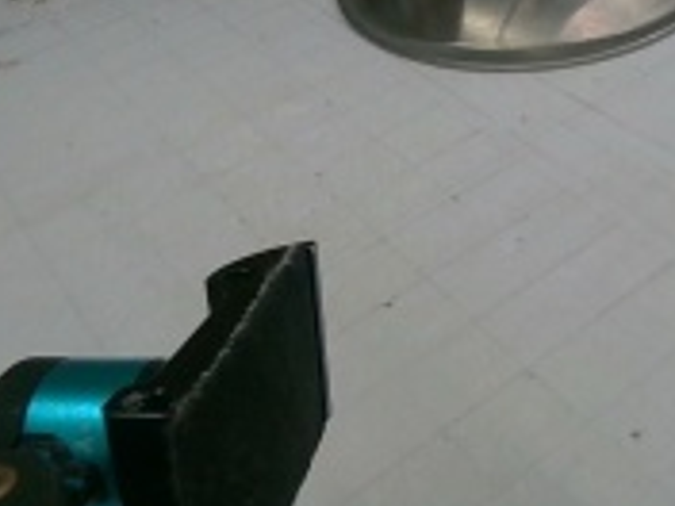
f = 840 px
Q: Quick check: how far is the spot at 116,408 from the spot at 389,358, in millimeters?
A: Roughly 122 millimeters.
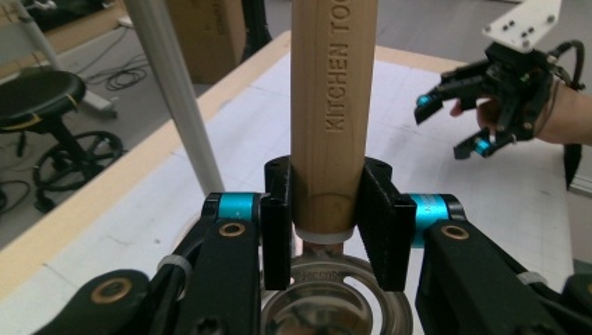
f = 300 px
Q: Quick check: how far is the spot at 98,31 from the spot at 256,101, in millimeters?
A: Roughly 2474 millimeters.
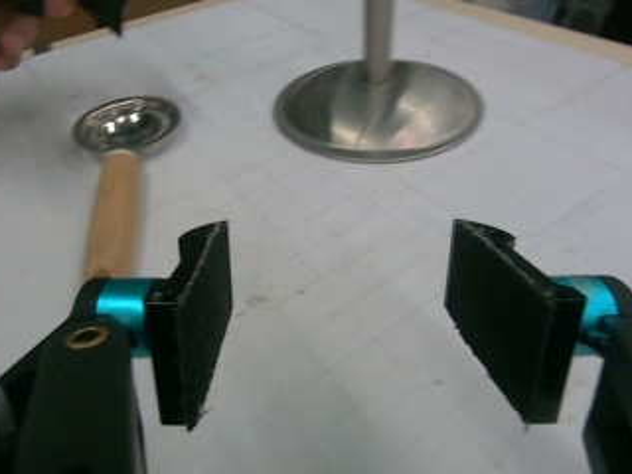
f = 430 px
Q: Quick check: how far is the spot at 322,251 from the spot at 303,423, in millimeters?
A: Roughly 85 millimeters.
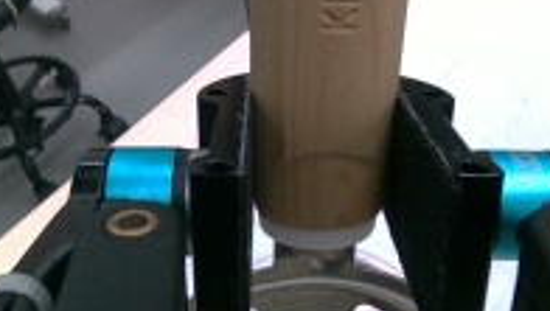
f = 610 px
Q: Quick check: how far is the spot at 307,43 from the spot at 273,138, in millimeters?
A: Roughly 17 millimeters.
